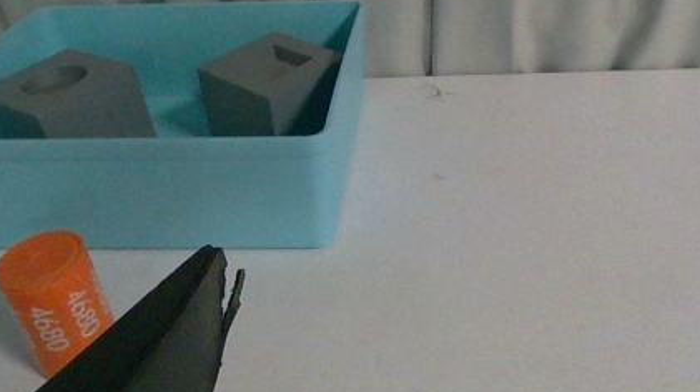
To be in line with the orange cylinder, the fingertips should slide 20.9 centimeters to the left.
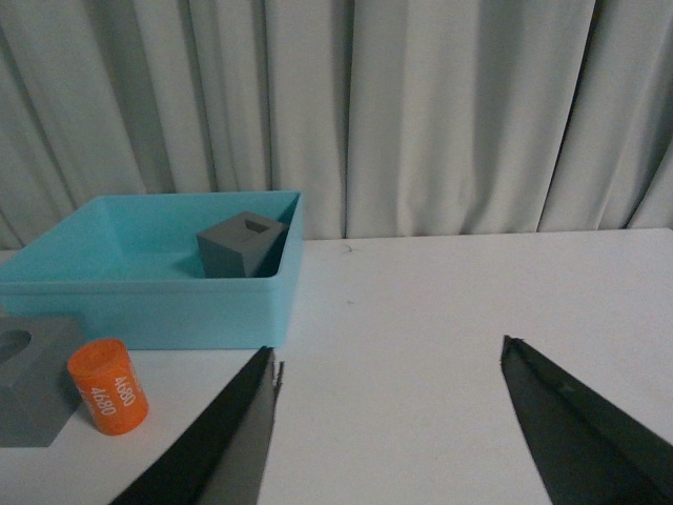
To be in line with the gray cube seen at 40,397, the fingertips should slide 27.6 centimeters to the left.
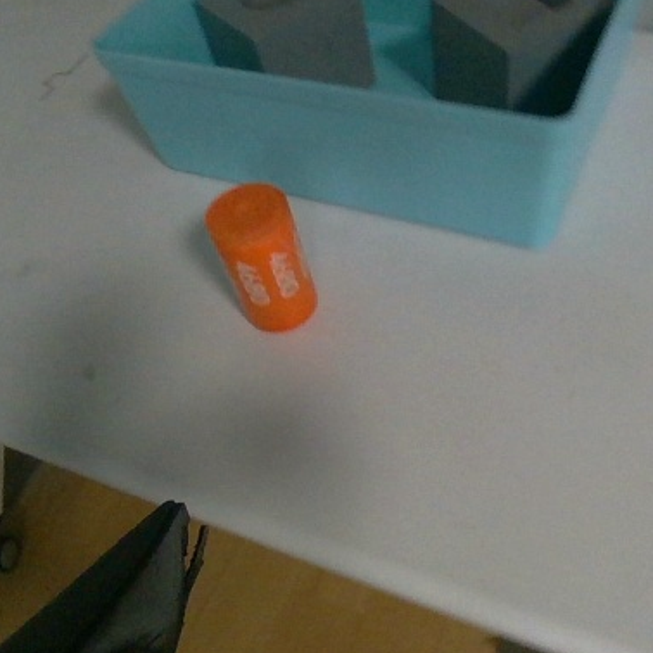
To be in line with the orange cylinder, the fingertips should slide 7.9 centimeters to the left.
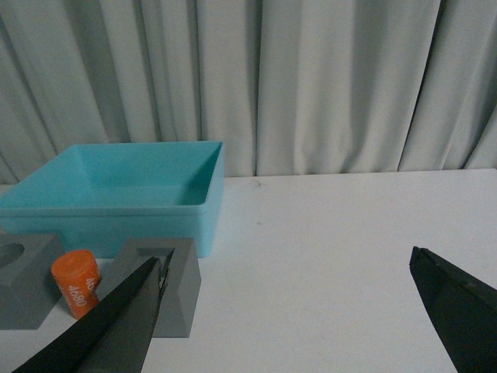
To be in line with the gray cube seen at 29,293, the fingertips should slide 27.5 centimeters to the left.
